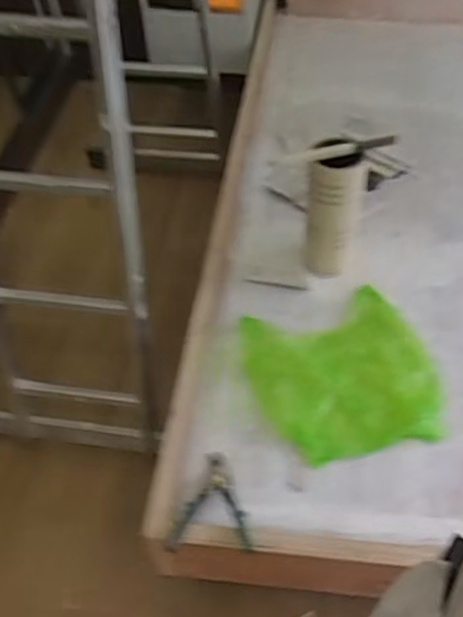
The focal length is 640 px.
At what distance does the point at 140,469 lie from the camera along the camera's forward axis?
155.2 cm

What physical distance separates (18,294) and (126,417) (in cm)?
38.9

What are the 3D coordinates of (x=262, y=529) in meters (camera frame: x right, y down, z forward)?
(0.054, 0.385, 1.077)

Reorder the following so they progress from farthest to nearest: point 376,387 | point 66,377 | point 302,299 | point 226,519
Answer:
point 66,377
point 302,299
point 376,387
point 226,519

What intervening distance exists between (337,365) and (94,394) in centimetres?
58.4

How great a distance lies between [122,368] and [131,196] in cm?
91.7

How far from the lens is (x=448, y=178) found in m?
1.869

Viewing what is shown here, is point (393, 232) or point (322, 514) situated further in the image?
point (393, 232)

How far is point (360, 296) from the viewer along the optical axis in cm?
148.0

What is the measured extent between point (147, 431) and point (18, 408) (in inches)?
13.13

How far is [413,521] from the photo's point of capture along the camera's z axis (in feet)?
3.637

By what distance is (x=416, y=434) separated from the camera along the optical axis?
124.1 centimetres

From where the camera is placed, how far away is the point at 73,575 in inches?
54.99

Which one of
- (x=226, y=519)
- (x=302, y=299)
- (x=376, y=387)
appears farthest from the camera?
(x=302, y=299)

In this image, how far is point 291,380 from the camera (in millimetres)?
1313

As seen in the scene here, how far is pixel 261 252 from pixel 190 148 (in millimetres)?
876

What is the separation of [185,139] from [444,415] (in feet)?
4.774

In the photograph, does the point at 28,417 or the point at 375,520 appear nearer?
the point at 375,520

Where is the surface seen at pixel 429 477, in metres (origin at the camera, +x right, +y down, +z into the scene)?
(0.376, 0.320, 1.165)

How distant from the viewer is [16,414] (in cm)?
160.6

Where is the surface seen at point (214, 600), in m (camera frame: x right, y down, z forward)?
(-0.038, 0.660, 1.391)

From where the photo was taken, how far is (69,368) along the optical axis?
76.15 inches
